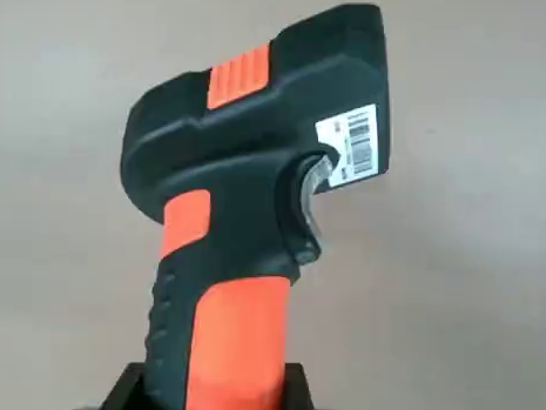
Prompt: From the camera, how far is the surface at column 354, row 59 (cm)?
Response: 12.9 centimetres

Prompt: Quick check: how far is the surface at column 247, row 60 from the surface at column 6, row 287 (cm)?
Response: 39.5 centimetres

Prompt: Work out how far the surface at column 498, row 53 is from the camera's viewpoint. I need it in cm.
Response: 41.4 centimetres

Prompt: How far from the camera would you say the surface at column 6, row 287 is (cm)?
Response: 42.4 centimetres

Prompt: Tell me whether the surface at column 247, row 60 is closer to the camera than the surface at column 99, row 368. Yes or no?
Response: Yes

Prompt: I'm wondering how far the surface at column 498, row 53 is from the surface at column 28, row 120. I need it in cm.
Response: 42.3 centimetres

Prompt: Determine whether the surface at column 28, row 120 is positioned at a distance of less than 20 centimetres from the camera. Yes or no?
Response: No

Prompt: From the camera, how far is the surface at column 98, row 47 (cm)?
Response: 40.9 centimetres

